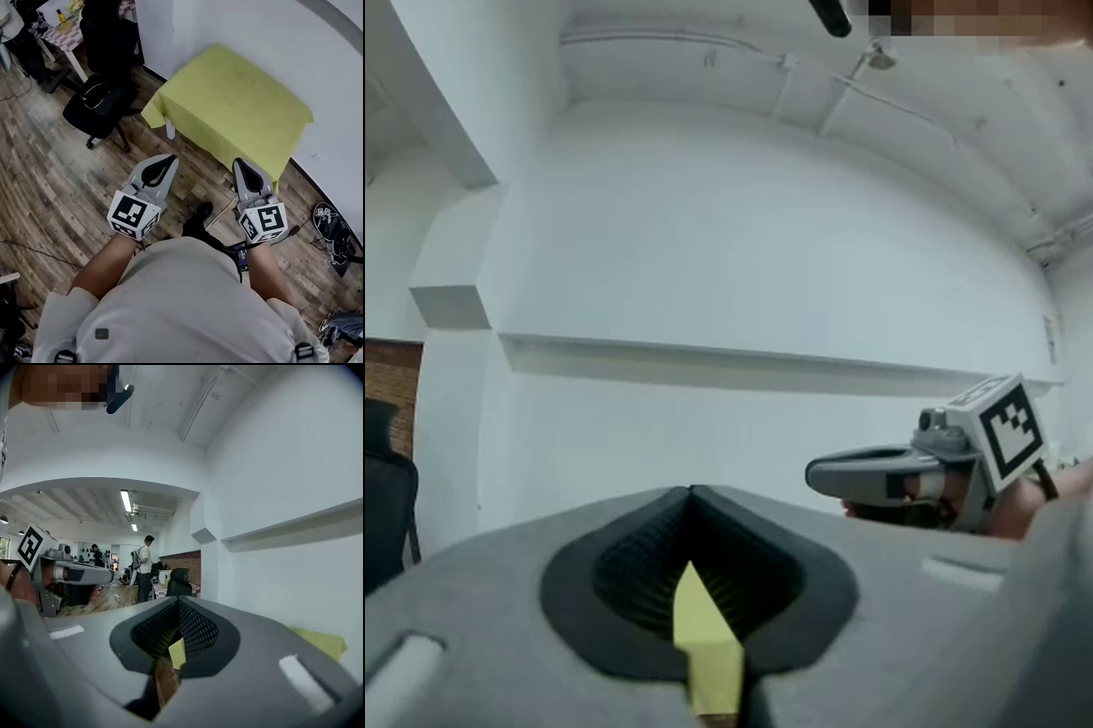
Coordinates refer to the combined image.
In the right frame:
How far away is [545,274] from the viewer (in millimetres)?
910

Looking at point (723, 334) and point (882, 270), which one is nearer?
point (723, 334)

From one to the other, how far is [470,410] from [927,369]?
2227 mm

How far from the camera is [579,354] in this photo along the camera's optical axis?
1.049 metres

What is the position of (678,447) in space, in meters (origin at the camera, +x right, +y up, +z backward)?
(-0.212, -0.370, -1.086)

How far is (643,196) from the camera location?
1071mm

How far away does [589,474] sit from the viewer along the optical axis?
97.8 cm

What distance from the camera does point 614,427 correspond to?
103.7 cm

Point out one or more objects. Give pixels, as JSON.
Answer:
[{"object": "yellow cloth", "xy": [705, 641]}]

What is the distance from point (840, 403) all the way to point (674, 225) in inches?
46.48

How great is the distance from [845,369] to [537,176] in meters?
1.932

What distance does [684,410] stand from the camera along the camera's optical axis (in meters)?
1.117

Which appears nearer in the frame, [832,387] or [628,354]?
[628,354]

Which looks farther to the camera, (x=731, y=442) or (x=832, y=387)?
(x=832, y=387)

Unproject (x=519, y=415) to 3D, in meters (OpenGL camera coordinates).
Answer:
(-0.945, -0.241, -0.941)

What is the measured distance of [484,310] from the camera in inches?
29.19

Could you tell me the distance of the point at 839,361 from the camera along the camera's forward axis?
1.200 m

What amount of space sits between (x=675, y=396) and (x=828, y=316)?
78.6 centimetres
